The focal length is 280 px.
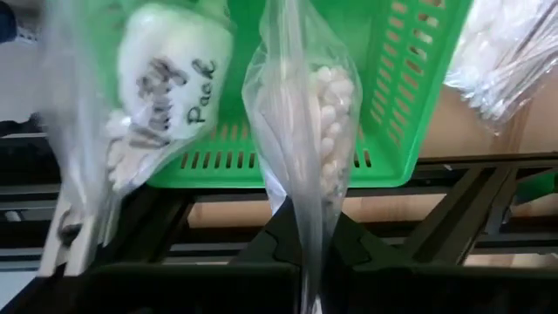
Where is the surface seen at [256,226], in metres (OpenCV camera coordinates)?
(-0.018, 0.056, 0.231)

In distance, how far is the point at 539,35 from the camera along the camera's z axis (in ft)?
0.53

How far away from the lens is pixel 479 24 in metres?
0.15

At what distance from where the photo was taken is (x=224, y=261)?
22.2cm

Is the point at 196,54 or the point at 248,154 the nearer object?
the point at 196,54

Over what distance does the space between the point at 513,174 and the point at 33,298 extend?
25.9 cm

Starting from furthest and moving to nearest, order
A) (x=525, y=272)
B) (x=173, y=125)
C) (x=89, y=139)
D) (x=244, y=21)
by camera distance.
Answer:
(x=244, y=21) > (x=173, y=125) > (x=89, y=139) > (x=525, y=272)

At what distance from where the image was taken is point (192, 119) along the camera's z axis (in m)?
0.14

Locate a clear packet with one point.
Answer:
[321, 105]

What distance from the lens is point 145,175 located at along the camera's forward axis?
135 millimetres

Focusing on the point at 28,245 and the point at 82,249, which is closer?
the point at 82,249

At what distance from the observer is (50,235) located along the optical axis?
127 mm

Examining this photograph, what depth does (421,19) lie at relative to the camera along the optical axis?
12.7 centimetres

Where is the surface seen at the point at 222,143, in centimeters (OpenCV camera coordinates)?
(-3.5, -0.9, 17.6)

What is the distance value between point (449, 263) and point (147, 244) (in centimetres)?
14.0

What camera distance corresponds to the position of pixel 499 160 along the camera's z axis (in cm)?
19.9

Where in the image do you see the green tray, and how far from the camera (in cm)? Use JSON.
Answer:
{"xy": [410, 78], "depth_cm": 13.9}

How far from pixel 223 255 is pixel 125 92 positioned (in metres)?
0.14

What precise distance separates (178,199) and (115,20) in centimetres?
9.8
